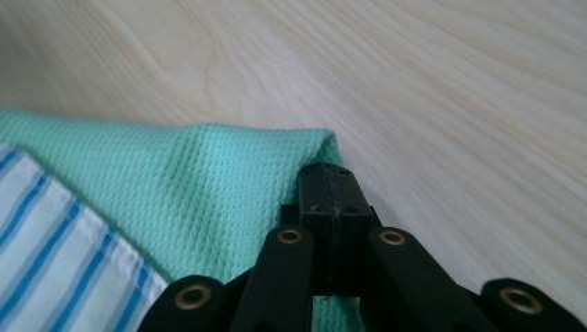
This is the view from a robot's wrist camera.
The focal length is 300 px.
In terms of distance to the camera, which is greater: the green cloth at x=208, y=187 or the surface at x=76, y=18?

The surface at x=76, y=18.

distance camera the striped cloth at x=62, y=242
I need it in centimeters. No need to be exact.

~9 cm.

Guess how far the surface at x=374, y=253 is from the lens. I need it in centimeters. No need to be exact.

~6 cm.

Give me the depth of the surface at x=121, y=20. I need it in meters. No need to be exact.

~0.15 m.

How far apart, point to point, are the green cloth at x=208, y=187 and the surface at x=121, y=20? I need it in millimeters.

~120 mm.

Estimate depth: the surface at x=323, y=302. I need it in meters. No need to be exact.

~0.08 m.

